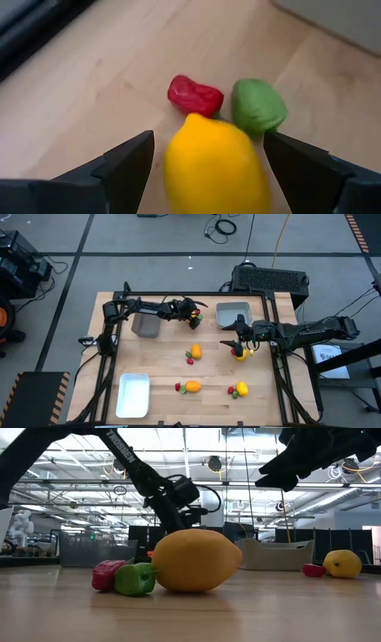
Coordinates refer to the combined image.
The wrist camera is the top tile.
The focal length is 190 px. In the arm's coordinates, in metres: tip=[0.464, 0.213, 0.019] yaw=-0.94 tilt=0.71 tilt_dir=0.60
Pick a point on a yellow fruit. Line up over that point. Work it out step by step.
Yellow fruit: at (215, 166)
Going straight down, the gripper lands at: (209, 143)
Error right in the image ~ -0.001 m
Error up in the image ~ -0.015 m
Image right, in the arm's axes = (cos(yaw), sin(yaw)) = (cos(-0.94), sin(-0.94)) = (0.590, -0.808)
Image up, in the arm's axes = (-sin(yaw), cos(yaw)) = (0.808, 0.590)
Move = error right * image right + error up * image up = -0.001 * (0.590, -0.808) + (-0.015) * (0.808, 0.590) = (-0.013, -0.008) m
New position = tip + move = (0.464, 0.213) + (-0.013, -0.008) = (0.451, 0.205) m
Length of the move = sqrt((-0.013)**2 + (-0.008)**2) = 0.015 m
Already lined up (within 0.02 m)? 0.015 < 0.02, so yes
